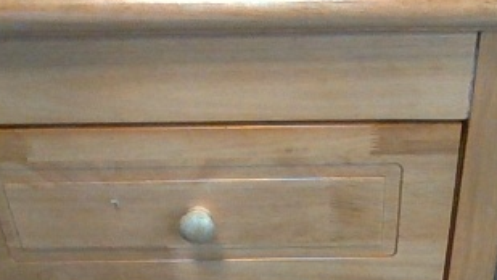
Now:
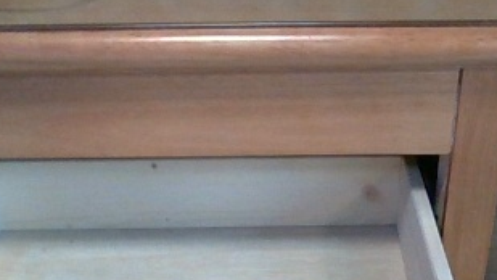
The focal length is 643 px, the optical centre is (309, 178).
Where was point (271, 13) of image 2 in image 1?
out of view
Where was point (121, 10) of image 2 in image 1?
out of view
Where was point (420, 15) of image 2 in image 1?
out of view
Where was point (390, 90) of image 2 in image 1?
[407, 54]
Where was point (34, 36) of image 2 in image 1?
out of view
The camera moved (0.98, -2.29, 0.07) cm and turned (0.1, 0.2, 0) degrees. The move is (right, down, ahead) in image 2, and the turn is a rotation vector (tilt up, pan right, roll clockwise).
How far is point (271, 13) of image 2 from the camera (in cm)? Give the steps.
Same point in image 1: out of view, so can't triangulate
Depth ≈ 39.5 cm
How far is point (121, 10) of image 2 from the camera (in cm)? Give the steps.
Same point in image 1: out of view, so can't triangulate
Depth ≈ 40.3 cm
